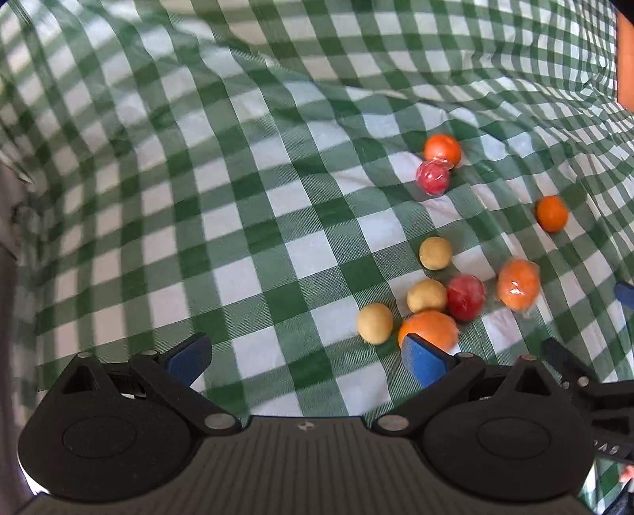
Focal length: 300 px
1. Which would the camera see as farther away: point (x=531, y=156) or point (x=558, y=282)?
point (x=531, y=156)
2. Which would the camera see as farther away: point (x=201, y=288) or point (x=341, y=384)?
point (x=201, y=288)
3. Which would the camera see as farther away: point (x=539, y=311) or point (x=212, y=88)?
point (x=212, y=88)
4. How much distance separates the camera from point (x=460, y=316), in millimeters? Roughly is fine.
around 187 millimeters
